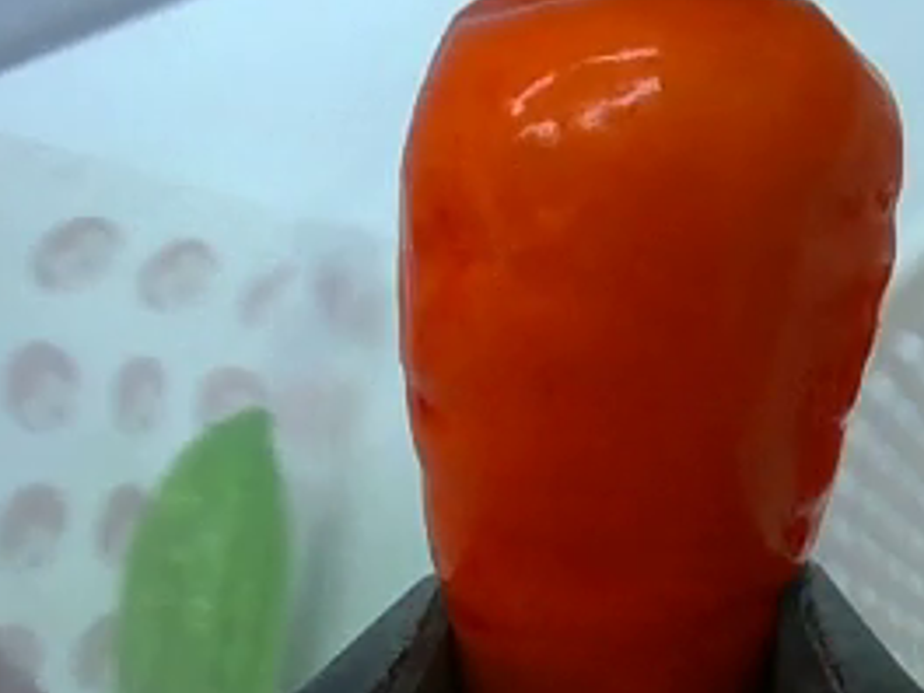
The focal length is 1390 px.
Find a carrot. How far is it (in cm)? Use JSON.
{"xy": [652, 148], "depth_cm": 10.1}
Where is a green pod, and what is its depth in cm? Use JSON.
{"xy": [201, 631], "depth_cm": 48.4}
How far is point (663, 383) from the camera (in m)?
0.110
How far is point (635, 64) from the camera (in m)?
0.101
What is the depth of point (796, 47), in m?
0.105
